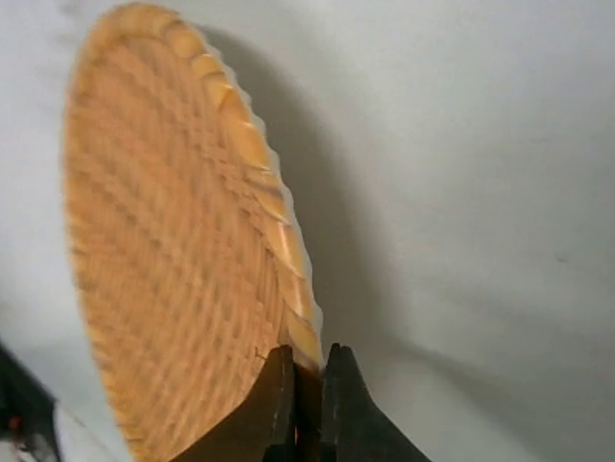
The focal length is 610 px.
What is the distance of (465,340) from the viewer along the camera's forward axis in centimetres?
13.3

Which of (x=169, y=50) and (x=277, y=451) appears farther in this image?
(x=169, y=50)

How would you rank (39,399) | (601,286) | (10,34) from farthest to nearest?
1. (39,399)
2. (10,34)
3. (601,286)

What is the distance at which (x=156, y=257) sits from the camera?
0.663ft

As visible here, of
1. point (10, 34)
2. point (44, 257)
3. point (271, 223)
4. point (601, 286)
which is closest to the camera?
point (601, 286)

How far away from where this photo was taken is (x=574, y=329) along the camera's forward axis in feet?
0.371

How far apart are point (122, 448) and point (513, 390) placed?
0.833 ft

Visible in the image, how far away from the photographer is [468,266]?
0.127 metres

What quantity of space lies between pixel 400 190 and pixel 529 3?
1.81 inches

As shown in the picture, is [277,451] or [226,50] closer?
[277,451]

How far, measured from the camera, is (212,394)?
0.187 m

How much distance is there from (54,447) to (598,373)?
40.7cm

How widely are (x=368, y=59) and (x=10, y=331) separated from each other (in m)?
0.369

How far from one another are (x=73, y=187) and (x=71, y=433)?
0.223 meters

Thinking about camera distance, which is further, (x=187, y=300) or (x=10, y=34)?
(x=10, y=34)

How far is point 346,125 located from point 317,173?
0.055 ft

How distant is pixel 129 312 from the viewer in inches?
8.74

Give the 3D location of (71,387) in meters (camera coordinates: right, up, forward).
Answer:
(-0.136, -0.090, 0.352)

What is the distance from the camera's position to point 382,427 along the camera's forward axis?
0.090 m

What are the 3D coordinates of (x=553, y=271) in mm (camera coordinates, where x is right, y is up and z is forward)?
(47, -8, 113)

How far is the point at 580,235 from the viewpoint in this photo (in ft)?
0.354

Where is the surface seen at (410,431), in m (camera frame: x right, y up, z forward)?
(0.026, -0.052, 0.153)

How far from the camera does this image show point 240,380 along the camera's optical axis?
174mm
